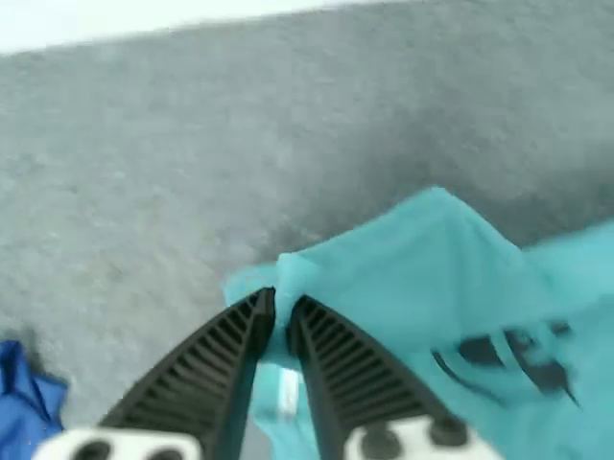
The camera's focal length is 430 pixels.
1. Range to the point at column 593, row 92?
about 30.2 cm
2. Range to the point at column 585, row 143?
about 29.5 cm
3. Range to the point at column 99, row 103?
about 32.7 cm
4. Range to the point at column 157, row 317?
about 29.2 cm
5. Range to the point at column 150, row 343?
about 29.0 cm
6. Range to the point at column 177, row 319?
about 29.1 cm
